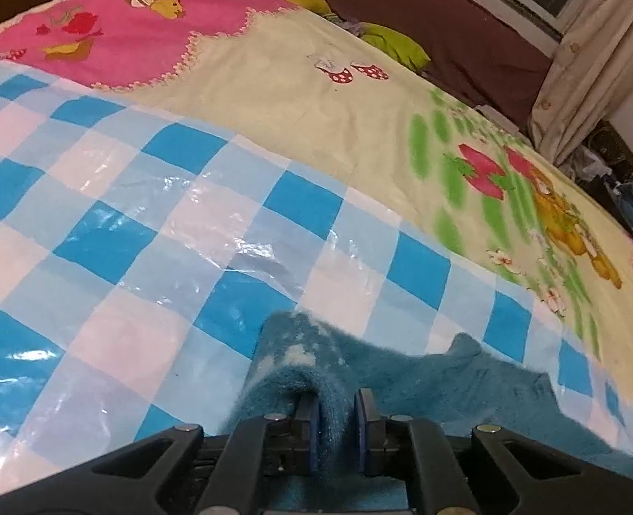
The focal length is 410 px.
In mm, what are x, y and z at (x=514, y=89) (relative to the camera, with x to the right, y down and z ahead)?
(889, -798, 1596)

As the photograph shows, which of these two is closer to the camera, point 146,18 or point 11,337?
point 11,337

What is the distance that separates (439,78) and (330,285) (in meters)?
1.629

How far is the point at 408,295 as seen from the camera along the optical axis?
31.7 cm

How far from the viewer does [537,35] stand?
4.924ft

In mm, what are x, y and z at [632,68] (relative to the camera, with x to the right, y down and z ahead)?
(1473, -967, 1343)

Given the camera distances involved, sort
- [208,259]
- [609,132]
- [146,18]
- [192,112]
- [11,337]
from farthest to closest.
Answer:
[609,132]
[146,18]
[192,112]
[208,259]
[11,337]

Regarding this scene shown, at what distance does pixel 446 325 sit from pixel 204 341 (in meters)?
0.197

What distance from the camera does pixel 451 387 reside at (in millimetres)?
279

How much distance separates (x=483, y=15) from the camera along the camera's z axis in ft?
4.859

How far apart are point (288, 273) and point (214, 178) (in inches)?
3.78

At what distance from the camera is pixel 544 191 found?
740mm

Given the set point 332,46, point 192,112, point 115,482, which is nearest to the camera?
point 115,482

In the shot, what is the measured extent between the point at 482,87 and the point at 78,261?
72.17 inches

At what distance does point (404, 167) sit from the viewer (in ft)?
1.635

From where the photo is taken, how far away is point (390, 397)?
0.822 ft

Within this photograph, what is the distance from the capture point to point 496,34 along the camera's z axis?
150.2 cm

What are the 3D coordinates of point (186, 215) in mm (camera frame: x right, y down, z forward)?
(-92, -31, 278)

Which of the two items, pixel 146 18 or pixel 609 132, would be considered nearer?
pixel 146 18

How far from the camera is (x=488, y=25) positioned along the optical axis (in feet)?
4.900

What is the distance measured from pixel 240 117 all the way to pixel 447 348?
312 mm

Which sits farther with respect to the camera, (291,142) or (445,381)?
(291,142)

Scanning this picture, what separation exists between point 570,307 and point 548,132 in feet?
4.948
